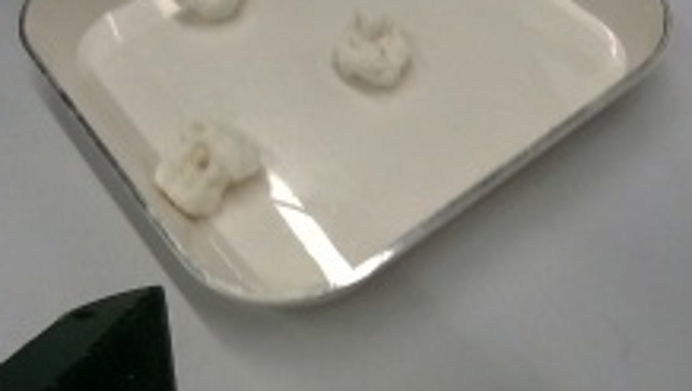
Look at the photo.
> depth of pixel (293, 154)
195 mm.
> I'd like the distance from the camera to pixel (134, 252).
186 mm.
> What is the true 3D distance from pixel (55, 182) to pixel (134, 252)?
37 mm.
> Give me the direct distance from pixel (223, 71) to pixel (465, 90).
73 mm.
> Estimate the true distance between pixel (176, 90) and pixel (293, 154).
46 mm.
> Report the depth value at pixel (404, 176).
185 mm.
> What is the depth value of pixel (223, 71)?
219 mm.
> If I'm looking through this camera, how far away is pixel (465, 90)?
201 mm.
